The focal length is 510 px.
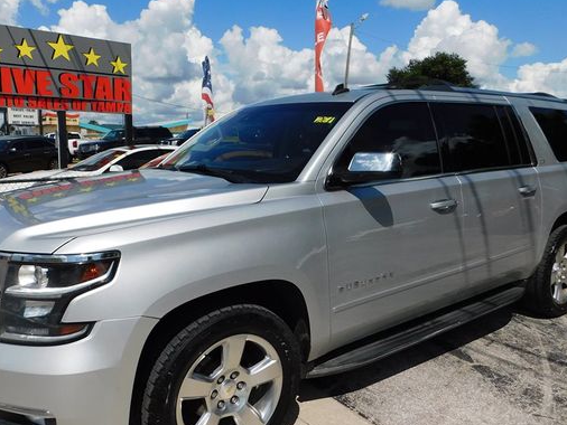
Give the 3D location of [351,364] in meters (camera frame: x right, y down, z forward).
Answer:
(0.36, 0.82, 2.77)

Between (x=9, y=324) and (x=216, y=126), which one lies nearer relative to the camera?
(x=9, y=324)

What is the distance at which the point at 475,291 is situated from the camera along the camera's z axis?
145 inches

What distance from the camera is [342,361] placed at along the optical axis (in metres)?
2.80

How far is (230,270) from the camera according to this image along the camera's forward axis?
7.32ft

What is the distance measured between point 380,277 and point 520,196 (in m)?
1.59

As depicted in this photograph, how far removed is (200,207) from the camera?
7.50ft

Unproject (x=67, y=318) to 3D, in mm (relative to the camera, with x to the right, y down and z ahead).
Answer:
(-806, 396, 1891)

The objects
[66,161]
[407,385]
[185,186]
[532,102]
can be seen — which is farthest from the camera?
[66,161]

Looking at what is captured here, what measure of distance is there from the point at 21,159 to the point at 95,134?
58670mm

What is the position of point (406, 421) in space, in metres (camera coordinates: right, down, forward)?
(0.69, 1.17, 2.89)

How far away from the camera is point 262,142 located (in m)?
3.21

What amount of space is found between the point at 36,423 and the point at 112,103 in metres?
16.5

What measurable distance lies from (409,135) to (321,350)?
1447mm

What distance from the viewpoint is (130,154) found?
448 inches

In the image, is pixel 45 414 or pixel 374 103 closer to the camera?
pixel 45 414

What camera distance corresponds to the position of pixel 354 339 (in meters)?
2.95

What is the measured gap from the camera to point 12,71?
15.0 meters

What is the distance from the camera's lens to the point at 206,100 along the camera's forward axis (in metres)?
29.2

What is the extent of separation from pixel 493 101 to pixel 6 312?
3.55 m

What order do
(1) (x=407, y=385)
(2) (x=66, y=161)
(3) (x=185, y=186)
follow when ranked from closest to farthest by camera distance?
(3) (x=185, y=186) → (1) (x=407, y=385) → (2) (x=66, y=161)

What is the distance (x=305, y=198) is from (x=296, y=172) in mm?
191

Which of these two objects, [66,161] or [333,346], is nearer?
[333,346]
